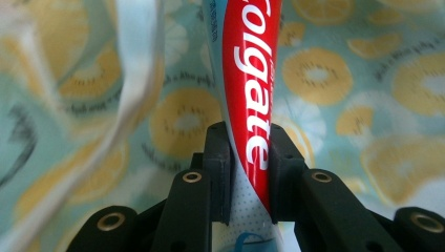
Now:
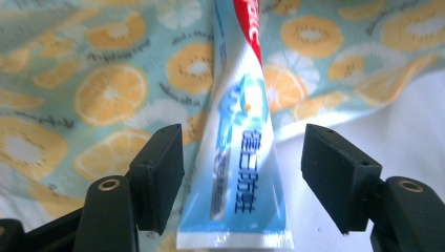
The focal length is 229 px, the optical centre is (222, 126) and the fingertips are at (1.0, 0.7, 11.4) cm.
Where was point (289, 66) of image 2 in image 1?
[292, 118]
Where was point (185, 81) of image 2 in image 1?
[171, 140]
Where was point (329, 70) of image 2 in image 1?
[336, 122]
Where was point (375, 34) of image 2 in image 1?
[385, 81]
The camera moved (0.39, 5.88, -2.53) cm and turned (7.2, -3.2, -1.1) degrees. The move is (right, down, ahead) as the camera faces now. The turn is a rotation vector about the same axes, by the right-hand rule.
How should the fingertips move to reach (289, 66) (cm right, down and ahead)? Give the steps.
In image 1: (292, 118)
Lens distortion: small
Without the rotation = (292, 118) rotated by (-7.2, 3.2, 1.1) degrees = (306, 148)
Shift in y = 148 - 66 = 82 px
Pixels from centre = 148 - 126 = 22 px
Depth = (focal length * move down - pixels from centre * move ahead) / shift = (229 * 5.88 - 22 * (-2.53)) / 82 = (1346.52 - (-55.66)) / 82 = 1402.18 / 82 = 17.1 cm
Right of the camera = (x - centre x) * depth / focal length = (289 - 222) * 17.1 / 229 = 5.0 cm
Down from the camera = (y - centre y) * depth / focal length = (66 - 126) * 17.1 / 229 = -4.5 cm
From the fingertips = (right, down, depth) - fingertips = (5.0, -4.5, 17.1) - (1.0, 0.7, 11.4) = (4.0, -5.2, 5.7) cm
Between the fingers? no
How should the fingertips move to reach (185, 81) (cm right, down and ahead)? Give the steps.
In image 1: (171, 140)
Lens distortion: small
Without the rotation = (171, 140) rotated by (-7.2, 3.2, 1.1) degrees = (183, 168)
Shift in y = 168 - 81 = 87 px
Pixels from centre = 168 - 126 = 42 px
Depth = (focal length * move down - pixels from centre * move ahead) / shift = (229 * 5.88 - 42 * (-2.53)) / 87 = (1346.52 - (-106.26)) / 87 = 1452.78 / 87 = 16.7 cm
Right of the camera = (x - centre x) * depth / focal length = (185 - 222) * 16.7 / 229 = -2.7 cm
Down from the camera = (y - centre y) * depth / focal length = (81 - 126) * 16.7 / 229 = -3.3 cm
From the fingertips = (right, down, depth) - fingertips = (-2.7, -3.3, 16.7) - (1.0, 0.7, 11.4) = (-3.7, -4.0, 5.3) cm
Between the fingers? no
